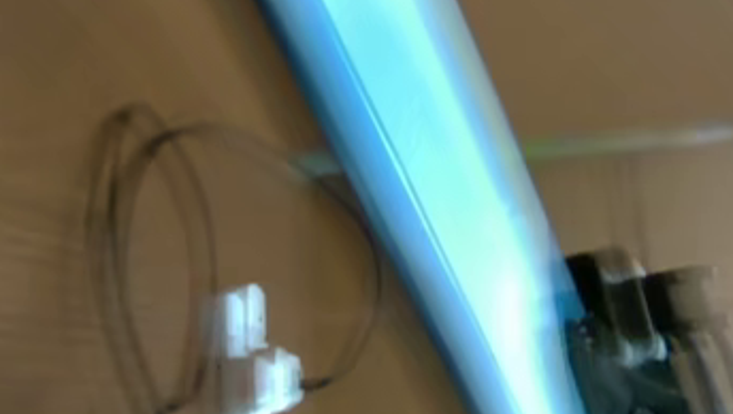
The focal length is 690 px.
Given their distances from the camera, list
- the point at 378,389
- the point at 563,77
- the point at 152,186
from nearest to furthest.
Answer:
1. the point at 152,186
2. the point at 563,77
3. the point at 378,389

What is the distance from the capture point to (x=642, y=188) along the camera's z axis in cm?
96.8

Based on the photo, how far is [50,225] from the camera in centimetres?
33.2

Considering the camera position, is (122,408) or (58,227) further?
(122,408)

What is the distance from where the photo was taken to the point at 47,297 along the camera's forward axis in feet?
1.064

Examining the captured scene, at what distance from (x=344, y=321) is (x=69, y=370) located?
0.664m

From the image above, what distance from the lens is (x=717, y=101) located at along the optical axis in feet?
2.915

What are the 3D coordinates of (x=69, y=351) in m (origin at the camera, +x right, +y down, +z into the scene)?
(-0.151, 0.073, 0.337)

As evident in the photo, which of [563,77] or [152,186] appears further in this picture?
[563,77]

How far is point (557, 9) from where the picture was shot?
2.251 ft

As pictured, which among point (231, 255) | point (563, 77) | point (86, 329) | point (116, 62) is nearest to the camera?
point (86, 329)

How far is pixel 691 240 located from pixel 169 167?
718mm

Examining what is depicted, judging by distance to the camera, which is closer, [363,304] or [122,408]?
[122,408]

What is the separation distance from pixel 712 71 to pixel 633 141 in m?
0.171

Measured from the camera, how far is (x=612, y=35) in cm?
73.3

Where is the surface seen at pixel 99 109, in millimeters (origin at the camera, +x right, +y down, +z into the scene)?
(-160, -58, 400)

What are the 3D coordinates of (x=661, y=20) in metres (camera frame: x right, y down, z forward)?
(0.288, -0.184, 0.716)

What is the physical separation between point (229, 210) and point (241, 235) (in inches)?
1.65

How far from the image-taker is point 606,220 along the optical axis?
96.4cm

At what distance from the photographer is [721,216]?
37.19 inches

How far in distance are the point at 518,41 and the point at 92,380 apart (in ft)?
1.793

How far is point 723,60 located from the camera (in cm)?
79.7

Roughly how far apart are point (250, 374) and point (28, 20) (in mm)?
320
